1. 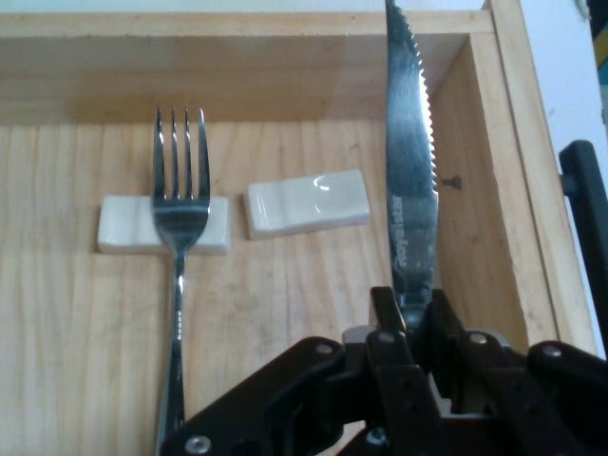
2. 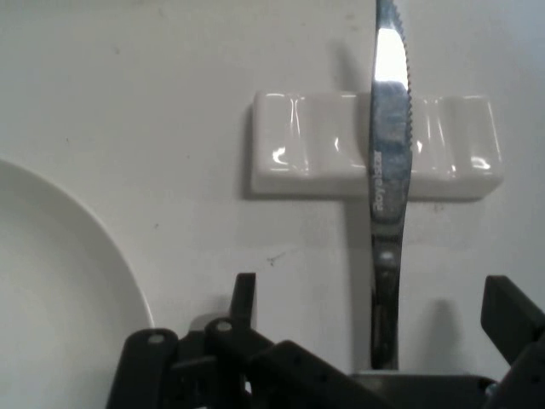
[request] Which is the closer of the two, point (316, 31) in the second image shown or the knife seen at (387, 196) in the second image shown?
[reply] The knife seen at (387, 196) in the second image shown.
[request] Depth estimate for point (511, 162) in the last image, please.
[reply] 0.236 metres.
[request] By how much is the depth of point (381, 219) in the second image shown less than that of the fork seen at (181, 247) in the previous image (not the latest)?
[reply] 0.122 metres.
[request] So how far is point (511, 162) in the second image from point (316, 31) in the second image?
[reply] 0.109 metres.
